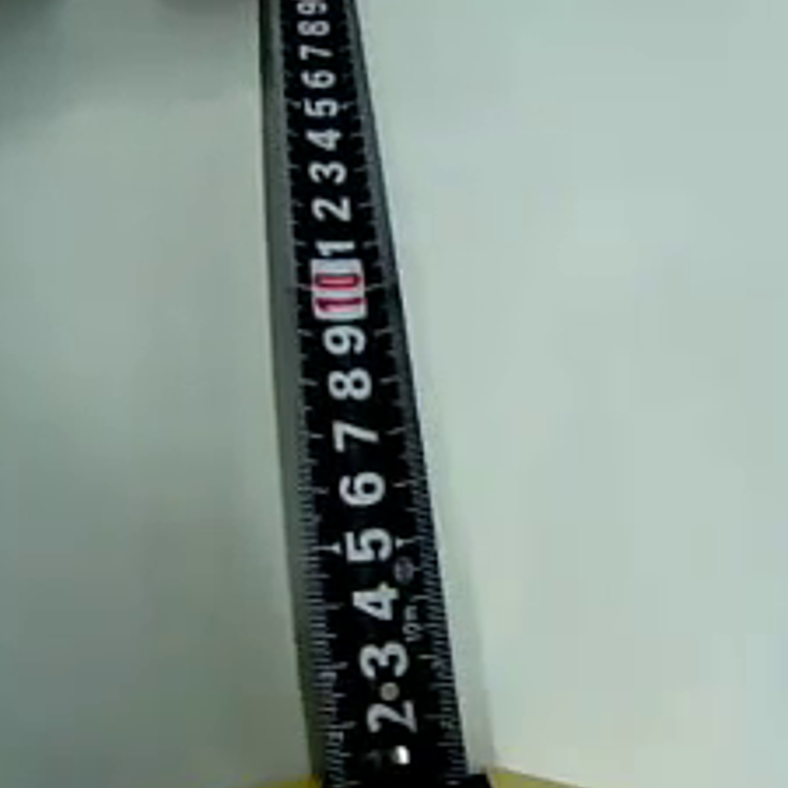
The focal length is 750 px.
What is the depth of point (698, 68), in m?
0.172
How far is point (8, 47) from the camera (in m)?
0.188
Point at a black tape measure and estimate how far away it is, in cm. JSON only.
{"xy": [365, 541], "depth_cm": 12.5}
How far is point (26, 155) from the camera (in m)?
0.173
